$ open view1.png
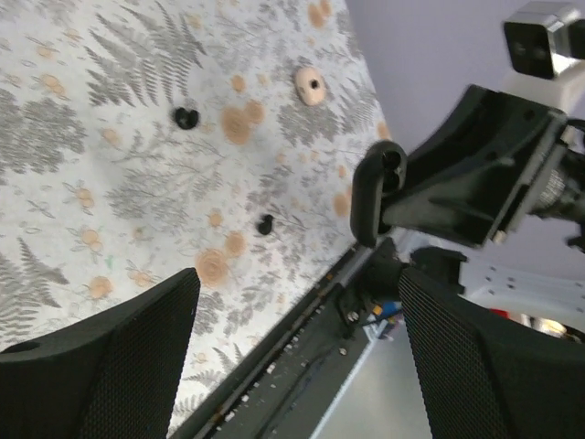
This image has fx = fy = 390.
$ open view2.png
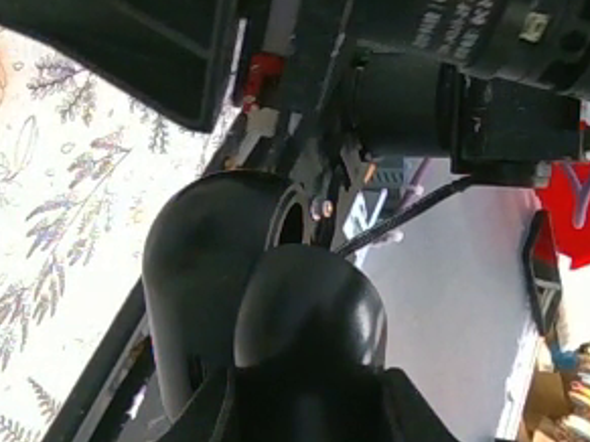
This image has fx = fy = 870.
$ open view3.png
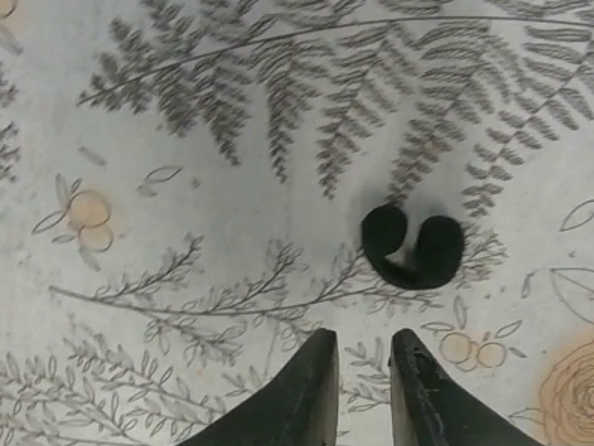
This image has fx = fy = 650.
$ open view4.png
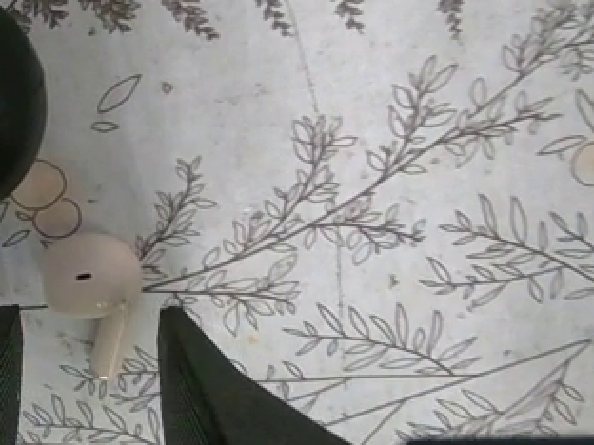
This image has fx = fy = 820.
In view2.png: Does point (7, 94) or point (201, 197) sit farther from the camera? Point (7, 94).
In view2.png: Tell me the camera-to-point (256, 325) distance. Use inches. 5.0 inches.
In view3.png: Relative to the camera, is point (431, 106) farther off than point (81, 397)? No.
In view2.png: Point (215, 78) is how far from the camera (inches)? 8.4 inches.
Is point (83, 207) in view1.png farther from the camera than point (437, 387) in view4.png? Yes.
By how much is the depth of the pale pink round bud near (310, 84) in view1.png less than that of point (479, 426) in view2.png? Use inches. 10.0 inches.
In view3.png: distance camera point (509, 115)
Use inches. 6.3 inches.
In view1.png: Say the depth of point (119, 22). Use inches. 15.0 inches.
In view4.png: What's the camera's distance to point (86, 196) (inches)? 5.7 inches.
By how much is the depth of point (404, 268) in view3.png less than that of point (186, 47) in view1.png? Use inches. 10.4 inches.
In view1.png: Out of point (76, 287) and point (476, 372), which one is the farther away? Point (76, 287).
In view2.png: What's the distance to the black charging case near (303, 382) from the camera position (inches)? 5.0 inches.
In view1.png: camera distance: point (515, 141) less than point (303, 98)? Yes.
